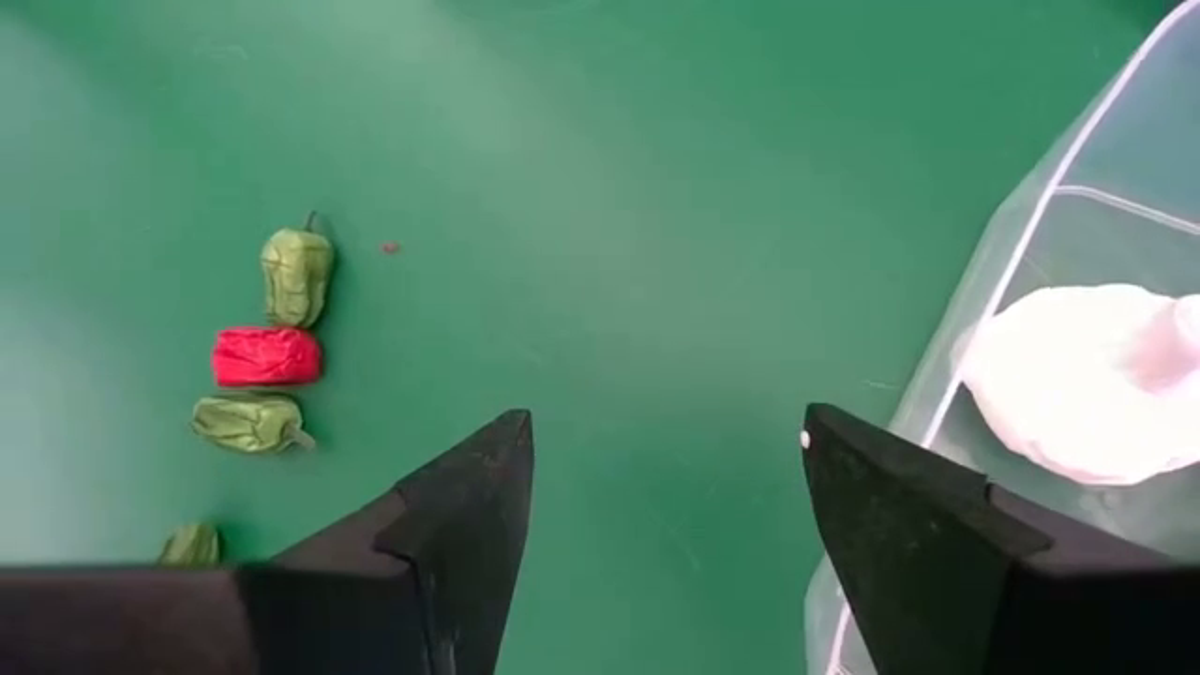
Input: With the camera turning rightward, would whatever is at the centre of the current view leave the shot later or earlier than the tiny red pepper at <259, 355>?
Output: Later
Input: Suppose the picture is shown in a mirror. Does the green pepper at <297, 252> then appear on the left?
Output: No
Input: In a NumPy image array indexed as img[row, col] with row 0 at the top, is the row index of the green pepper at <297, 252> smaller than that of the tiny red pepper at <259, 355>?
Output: Yes
